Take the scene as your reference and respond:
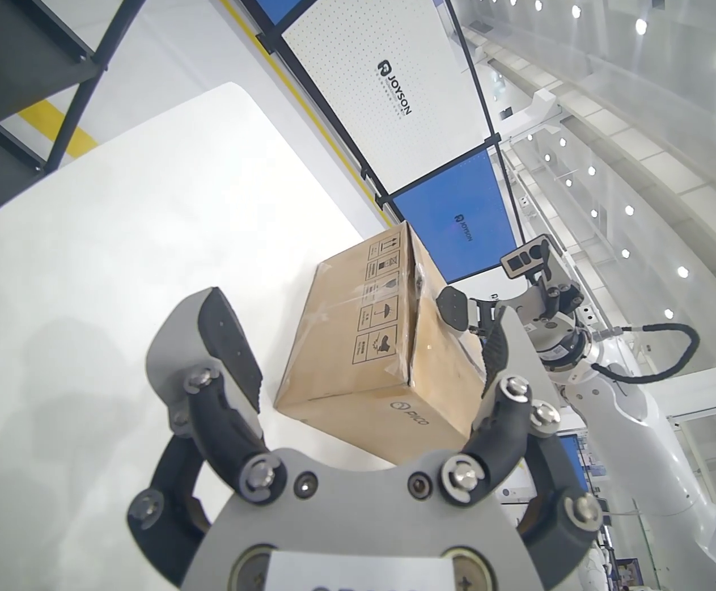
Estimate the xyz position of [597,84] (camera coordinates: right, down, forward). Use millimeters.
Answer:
(4144, -3660, 4164)

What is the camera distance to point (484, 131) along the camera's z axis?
7.083 ft

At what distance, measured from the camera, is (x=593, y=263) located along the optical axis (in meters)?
5.05

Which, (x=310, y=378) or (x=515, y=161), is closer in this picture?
(x=310, y=378)

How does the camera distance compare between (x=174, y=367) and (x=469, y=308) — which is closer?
(x=174, y=367)

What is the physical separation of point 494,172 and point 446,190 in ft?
1.44

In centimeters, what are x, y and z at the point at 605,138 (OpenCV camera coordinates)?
(421.9, -268.3, 421.2)

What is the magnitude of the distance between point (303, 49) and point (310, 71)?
0.463 feet

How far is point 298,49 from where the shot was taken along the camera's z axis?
71.66 inches

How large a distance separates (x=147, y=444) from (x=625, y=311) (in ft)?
22.18

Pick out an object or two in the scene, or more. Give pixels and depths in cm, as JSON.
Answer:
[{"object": "box", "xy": [357, 334], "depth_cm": 28.4}]

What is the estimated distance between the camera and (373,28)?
1.70 meters

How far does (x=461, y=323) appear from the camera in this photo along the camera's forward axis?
30.6cm

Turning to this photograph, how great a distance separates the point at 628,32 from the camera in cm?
303.4

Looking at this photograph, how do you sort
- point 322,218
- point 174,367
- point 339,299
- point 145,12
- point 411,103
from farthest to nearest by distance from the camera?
point 411,103
point 145,12
point 322,218
point 339,299
point 174,367

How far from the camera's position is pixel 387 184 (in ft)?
8.45

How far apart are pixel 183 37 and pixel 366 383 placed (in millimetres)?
1830

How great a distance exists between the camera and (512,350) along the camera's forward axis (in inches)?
3.76
